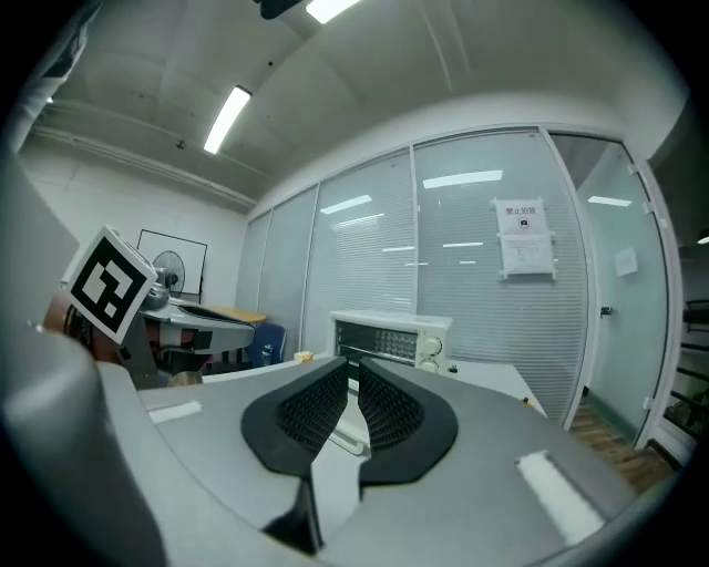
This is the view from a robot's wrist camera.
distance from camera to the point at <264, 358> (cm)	102.3
